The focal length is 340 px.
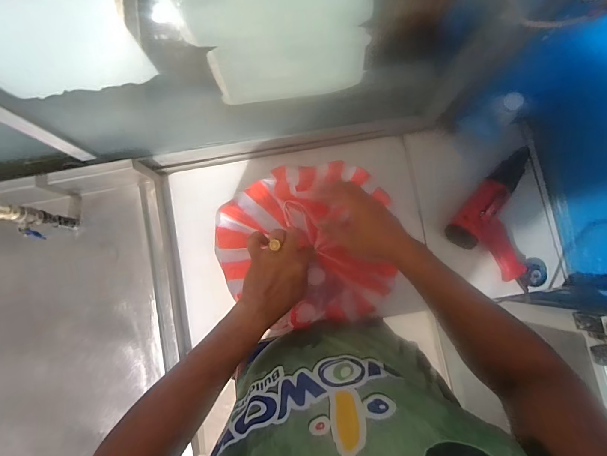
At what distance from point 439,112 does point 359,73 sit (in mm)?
288

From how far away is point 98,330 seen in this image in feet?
2.381

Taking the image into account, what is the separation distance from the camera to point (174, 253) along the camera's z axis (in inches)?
29.94

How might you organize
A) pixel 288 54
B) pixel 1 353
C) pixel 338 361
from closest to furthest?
pixel 338 361
pixel 288 54
pixel 1 353

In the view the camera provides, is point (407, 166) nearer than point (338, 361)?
No

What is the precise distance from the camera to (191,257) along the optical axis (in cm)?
98.0

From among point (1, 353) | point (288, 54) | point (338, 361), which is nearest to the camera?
point (338, 361)

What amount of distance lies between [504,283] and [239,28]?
0.716 meters

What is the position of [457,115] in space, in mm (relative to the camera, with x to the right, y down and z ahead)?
(332, -243, 721)

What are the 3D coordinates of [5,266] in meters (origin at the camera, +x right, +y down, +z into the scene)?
(-0.657, 0.085, 0.739)

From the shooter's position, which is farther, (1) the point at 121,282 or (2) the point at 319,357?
(1) the point at 121,282

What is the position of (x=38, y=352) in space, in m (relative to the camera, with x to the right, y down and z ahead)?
(-0.563, 0.263, 0.712)

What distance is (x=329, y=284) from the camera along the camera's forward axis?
55.8 cm

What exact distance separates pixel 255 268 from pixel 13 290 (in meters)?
0.620

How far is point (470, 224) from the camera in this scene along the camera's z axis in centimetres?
69.8

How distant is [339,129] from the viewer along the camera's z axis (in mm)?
807

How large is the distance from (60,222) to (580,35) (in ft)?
3.545

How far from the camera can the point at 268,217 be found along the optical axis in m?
0.567

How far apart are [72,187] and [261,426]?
640 mm

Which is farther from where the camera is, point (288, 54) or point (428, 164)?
point (428, 164)

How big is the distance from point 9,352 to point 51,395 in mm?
125

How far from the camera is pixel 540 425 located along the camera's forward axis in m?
0.357

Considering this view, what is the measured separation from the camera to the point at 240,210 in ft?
1.870
